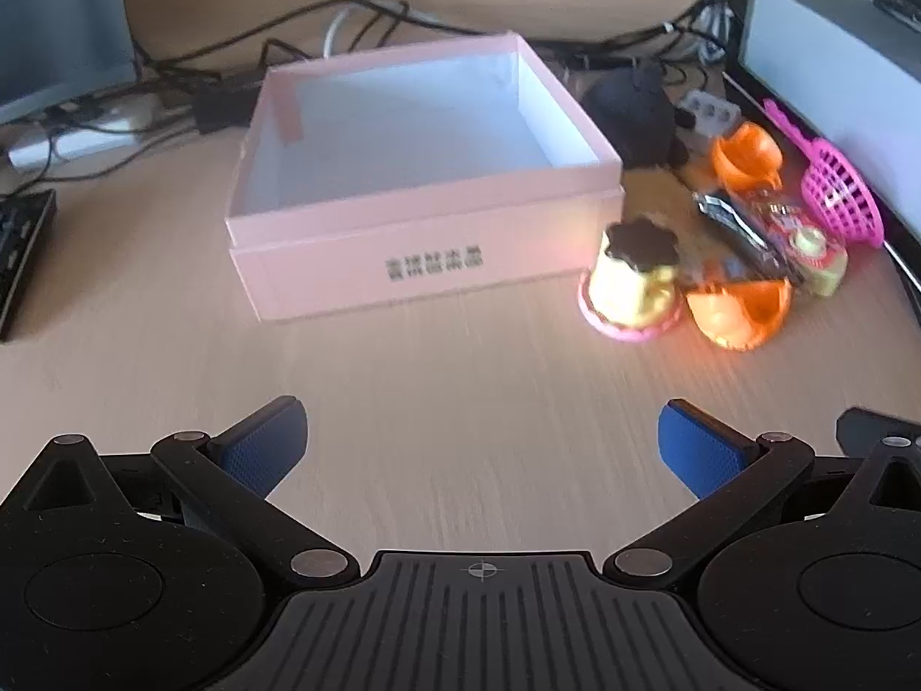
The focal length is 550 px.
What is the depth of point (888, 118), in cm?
27.5
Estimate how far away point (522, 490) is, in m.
0.213
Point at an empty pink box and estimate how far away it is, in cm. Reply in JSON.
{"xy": [421, 226], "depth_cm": 26.1}
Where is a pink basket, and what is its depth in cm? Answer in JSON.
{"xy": [841, 196], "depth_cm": 28.2}
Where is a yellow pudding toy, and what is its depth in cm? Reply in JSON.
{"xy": [634, 285], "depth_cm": 25.2}
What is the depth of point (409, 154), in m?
0.392
